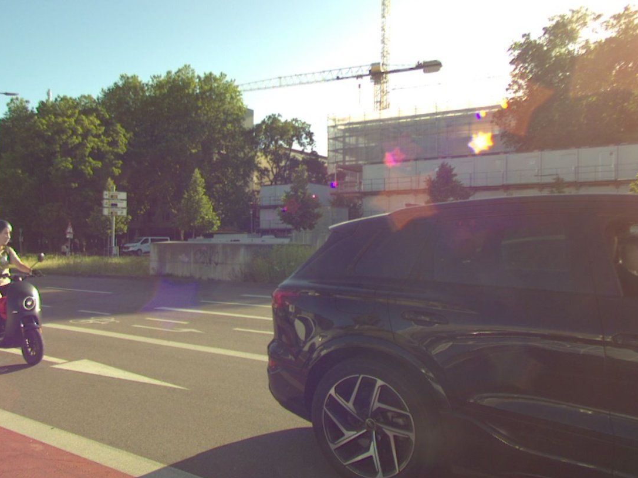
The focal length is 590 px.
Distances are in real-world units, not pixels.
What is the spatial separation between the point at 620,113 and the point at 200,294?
184 feet

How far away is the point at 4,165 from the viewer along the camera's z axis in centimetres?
5839

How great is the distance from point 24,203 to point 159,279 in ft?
150

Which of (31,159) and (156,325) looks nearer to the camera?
(156,325)

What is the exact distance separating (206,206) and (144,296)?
2671 centimetres

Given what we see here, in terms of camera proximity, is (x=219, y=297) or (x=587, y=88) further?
(x=587, y=88)

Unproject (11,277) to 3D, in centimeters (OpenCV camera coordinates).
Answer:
(-378, 47, 671)

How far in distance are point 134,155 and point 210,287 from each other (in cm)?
5537

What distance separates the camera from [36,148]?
5660cm

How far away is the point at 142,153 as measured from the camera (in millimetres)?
67677

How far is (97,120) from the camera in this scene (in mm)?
65493

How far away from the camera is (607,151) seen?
46.3 metres

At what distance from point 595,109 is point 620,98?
8.37 feet

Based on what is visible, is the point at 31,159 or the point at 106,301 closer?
the point at 106,301

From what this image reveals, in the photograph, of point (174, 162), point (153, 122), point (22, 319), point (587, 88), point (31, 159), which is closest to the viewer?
point (22, 319)

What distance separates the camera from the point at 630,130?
56580mm

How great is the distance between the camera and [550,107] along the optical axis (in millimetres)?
57071

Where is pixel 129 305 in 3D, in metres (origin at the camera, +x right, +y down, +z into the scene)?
(-4.07, 1.40, 12.08)

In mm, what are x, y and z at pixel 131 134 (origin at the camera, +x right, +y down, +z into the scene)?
(-22797, -12316, 68081)

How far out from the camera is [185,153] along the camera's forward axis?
70803 millimetres

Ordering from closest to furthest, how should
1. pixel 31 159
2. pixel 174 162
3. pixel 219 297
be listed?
pixel 219 297
pixel 31 159
pixel 174 162

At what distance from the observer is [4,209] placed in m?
55.2

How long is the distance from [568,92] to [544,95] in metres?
1.90
